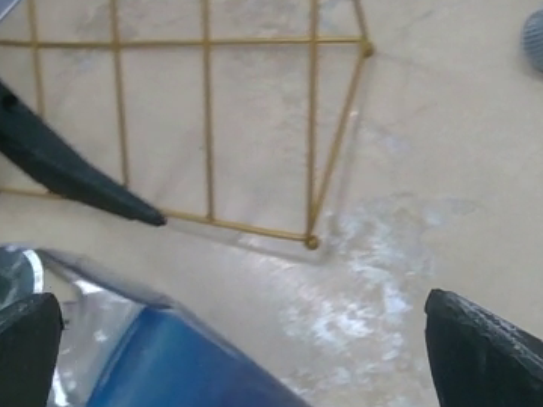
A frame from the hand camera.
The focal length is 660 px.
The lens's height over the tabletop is 47.4 cm.
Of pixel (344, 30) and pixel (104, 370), pixel (344, 30) is lower.
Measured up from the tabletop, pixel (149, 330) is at 23.8 cm.
